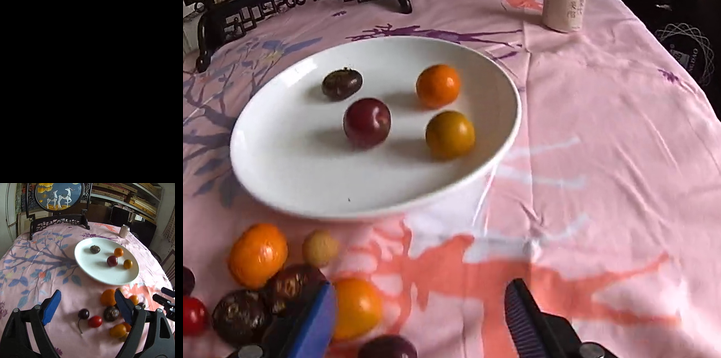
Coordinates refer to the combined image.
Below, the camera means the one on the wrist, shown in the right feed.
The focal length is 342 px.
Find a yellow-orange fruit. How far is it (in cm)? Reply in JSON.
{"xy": [450, 135], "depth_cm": 24.5}
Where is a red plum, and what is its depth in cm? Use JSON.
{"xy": [367, 122], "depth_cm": 25.9}
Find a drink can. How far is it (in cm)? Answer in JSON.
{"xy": [565, 0], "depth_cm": 39.0}
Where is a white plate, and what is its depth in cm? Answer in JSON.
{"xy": [295, 182], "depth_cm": 26.3}
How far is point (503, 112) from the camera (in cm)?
27.2
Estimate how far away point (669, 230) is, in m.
0.208
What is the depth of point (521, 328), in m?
0.099
